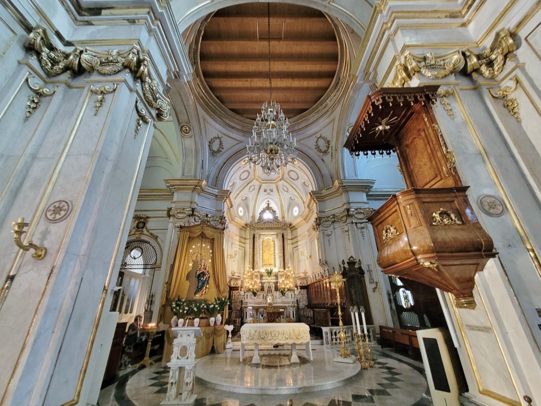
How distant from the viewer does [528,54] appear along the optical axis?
2.53 m

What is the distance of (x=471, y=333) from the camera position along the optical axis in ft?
6.96

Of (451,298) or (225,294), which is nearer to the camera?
(451,298)

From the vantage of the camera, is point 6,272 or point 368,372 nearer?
point 6,272

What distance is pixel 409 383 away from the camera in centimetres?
368

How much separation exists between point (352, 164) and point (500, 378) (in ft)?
30.3

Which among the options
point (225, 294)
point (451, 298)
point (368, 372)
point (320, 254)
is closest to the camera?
point (451, 298)

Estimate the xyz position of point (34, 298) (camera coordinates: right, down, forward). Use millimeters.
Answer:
(-1904, 768, 1840)

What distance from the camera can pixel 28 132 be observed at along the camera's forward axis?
2.50 meters

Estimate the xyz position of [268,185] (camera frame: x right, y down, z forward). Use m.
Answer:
(-0.16, -1.12, 14.93)

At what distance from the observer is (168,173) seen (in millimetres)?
10616

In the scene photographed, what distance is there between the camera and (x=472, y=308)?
2.10m

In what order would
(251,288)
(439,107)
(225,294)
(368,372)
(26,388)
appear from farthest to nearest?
(251,288), (225,294), (368,372), (439,107), (26,388)

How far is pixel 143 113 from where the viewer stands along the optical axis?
3.16 meters

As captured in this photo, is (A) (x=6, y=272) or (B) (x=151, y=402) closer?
(A) (x=6, y=272)

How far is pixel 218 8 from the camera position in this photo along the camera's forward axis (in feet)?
15.5

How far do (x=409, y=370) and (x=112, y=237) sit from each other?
5.56 metres

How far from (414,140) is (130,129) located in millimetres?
3832

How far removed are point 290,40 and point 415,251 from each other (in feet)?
29.0

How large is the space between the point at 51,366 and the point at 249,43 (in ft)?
31.4

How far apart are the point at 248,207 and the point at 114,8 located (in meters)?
12.2

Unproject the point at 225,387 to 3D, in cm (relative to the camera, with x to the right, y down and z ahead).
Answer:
(-71, 290, 357)

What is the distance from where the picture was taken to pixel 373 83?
4932mm
